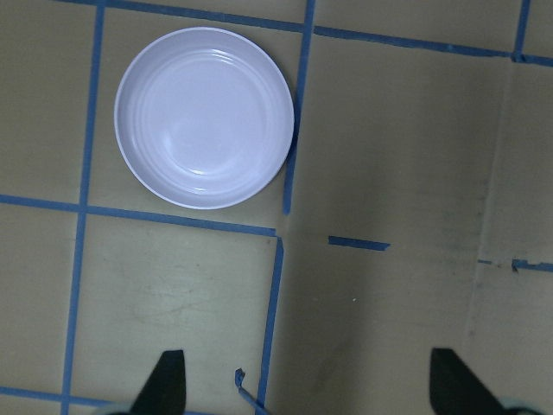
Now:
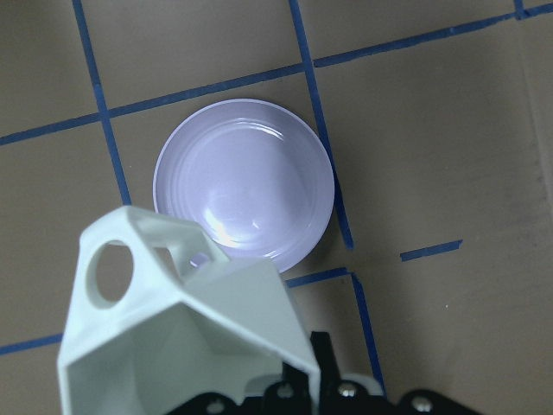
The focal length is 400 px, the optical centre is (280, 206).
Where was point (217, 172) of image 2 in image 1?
[187, 95]
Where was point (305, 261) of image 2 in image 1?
[239, 209]
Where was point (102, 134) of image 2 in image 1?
[93, 19]
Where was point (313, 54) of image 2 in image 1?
[316, 19]
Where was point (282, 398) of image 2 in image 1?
on the gripper
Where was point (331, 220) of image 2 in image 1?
[276, 178]
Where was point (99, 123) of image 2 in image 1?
[94, 7]
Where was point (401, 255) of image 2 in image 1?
[329, 237]
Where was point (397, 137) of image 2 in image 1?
[366, 126]
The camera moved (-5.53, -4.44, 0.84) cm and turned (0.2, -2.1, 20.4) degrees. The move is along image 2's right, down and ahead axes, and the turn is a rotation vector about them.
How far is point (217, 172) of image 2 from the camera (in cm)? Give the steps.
Match in image 1: (187, 95)
Lens distortion: small
With the camera's turn undone = (187, 95) rotated by (-0.2, 2.1, -20.4) degrees = (170, 134)
Shift in x = 170 - 217 = -47 px
Pixels from centre = 170 - 280 = -110 px
Depth = (focal length * move right - pixels from centre * move ahead) / shift = (400 * (-5.53) - (-110) * 0.84) / (-47) = (-2212 - (-92.4)) / (-47) = -2119.6 / (-47) = 45.1 cm
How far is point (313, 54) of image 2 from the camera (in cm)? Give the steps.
Match in image 1: (316, 19)
Lens distortion: small
With the camera's turn undone = (316, 19) rotated by (-0.2, 2.1, -20.4) degrees = (263, 17)
Shift in x = 263 - 313 = -50 px
Pixels from centre = 263 - 280 = -17 px
Depth = (focal length * move right - pixels from centre * move ahead) / shift = (400 * (-5.53) - (-17) * 0.84) / (-50) = (-2212 - (-14.28)) / (-50) = -2197.72 / (-50) = 44.0 cm
